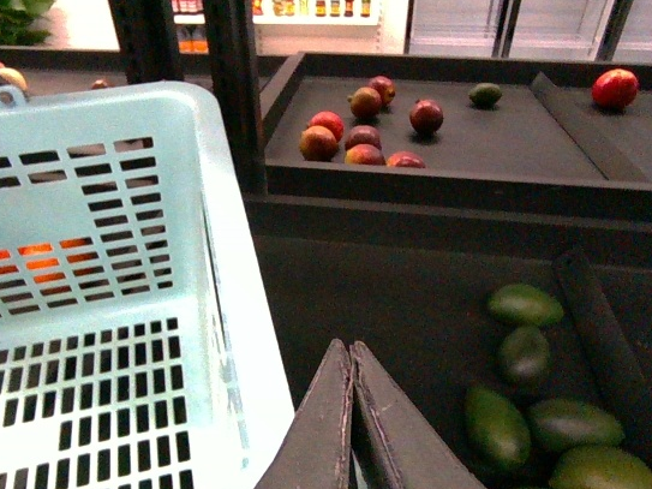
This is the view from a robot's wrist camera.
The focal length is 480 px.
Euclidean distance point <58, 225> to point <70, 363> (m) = 0.118
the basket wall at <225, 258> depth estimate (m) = 0.214
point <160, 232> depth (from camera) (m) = 0.373
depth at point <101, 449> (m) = 0.335
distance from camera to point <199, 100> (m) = 0.304
